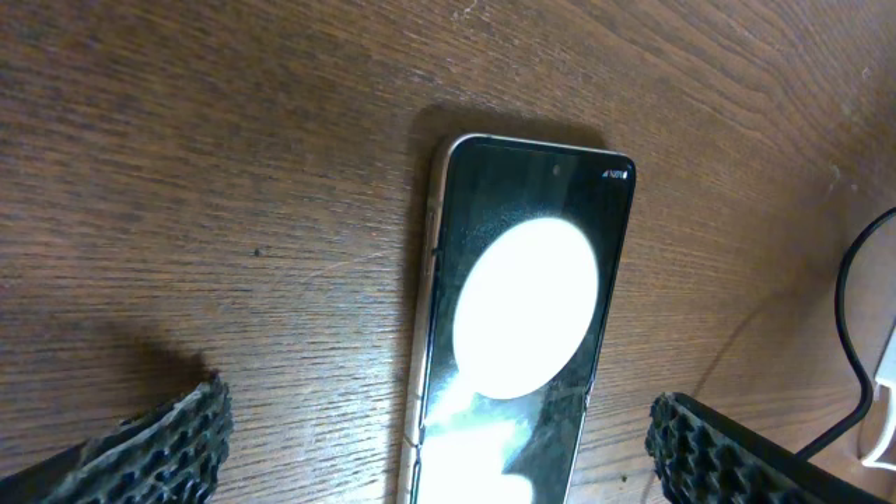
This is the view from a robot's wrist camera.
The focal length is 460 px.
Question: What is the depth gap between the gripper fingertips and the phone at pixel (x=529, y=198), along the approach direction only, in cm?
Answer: 4.6

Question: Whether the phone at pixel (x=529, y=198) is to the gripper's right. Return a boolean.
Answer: true

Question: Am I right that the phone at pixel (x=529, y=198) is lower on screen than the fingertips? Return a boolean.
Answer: false

